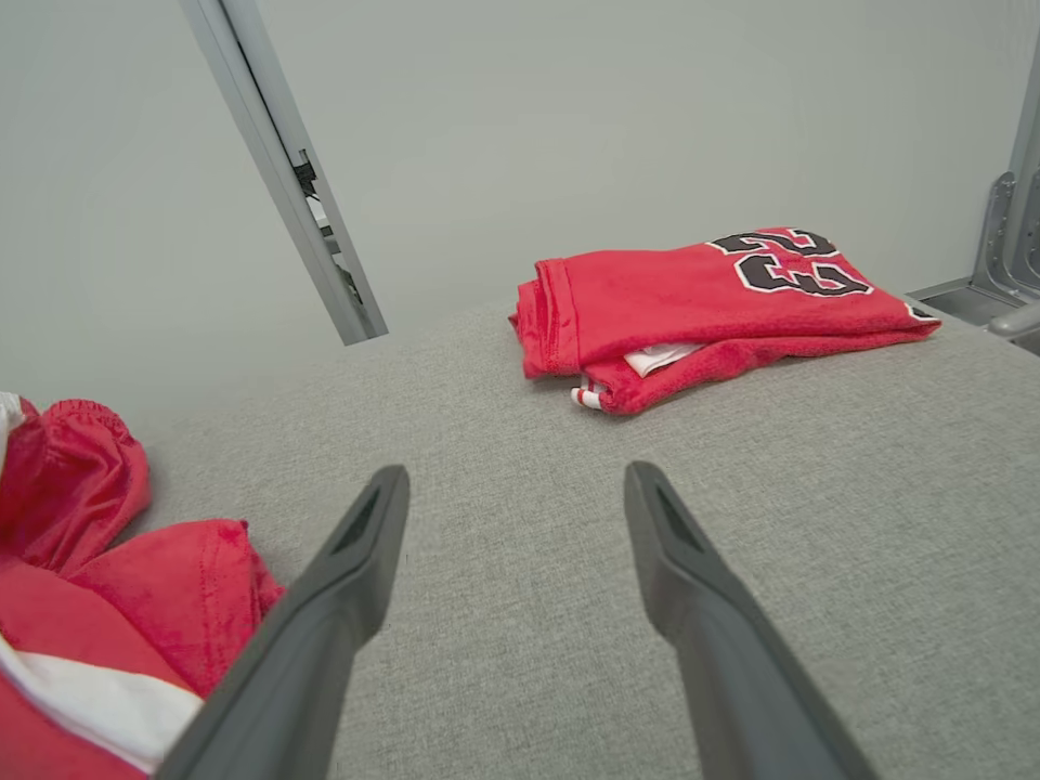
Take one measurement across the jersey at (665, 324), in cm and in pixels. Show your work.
True size ≈ 21.6 cm
Opposite edges: (522, 348), (883, 290)
Apparent size = √((883 - 522)² + (348 - 290)²) = 366 px
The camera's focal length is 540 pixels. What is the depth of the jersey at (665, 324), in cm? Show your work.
Distance = focal length · true size / apparent size = 540 · 21.6 / 366 = 31.9 cm
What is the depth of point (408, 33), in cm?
59.7
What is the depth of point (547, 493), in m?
0.245
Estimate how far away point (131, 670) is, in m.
0.180
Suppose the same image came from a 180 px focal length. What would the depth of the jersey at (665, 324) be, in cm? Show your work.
Distance = focal length · true size / apparent size = 180 · 21.6 / 366 = 10.6 cm
